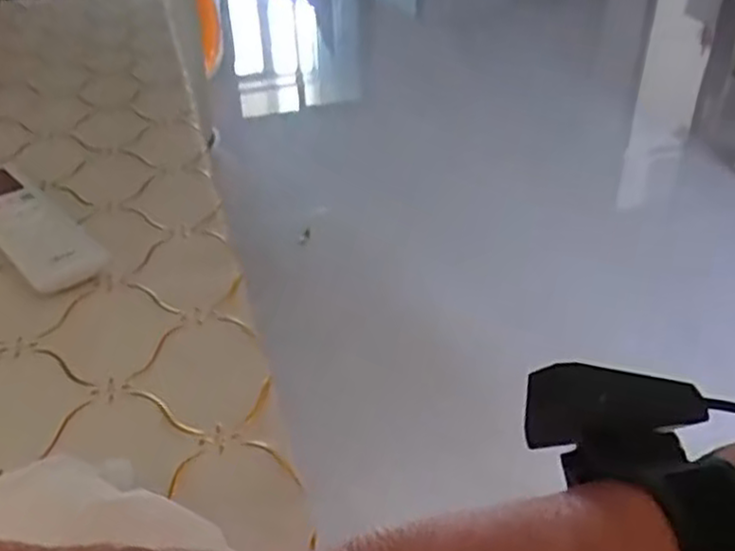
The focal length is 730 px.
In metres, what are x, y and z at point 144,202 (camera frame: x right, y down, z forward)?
(-0.167, -0.055, 0.550)

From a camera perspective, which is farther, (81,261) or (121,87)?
(121,87)

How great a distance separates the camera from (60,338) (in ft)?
1.399

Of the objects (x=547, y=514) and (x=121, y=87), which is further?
(x=121, y=87)

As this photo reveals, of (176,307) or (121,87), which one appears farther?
(121,87)

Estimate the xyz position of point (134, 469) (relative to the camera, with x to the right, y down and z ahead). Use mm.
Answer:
(-109, 90, 342)

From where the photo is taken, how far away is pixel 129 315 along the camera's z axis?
44.6 centimetres

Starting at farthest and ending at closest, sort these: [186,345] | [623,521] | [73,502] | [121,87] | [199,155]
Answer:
[121,87]
[199,155]
[186,345]
[73,502]
[623,521]

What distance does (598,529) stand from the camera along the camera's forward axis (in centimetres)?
23.0

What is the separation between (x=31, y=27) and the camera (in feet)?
2.875

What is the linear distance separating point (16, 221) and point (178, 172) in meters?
0.132

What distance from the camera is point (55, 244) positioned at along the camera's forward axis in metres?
0.481

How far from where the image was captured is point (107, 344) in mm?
425

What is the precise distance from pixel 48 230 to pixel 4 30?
0.495 m

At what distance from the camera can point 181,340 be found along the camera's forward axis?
16.64 inches

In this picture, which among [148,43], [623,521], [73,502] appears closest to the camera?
[623,521]

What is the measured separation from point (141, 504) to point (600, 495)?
18.1cm

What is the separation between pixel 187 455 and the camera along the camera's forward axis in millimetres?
356

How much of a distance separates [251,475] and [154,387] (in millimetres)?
84

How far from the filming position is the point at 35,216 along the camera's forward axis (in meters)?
0.515

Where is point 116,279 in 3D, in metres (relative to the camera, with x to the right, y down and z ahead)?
(-0.162, 0.003, 0.477)

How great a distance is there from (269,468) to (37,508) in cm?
10.0

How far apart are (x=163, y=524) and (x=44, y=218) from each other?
29.2 centimetres
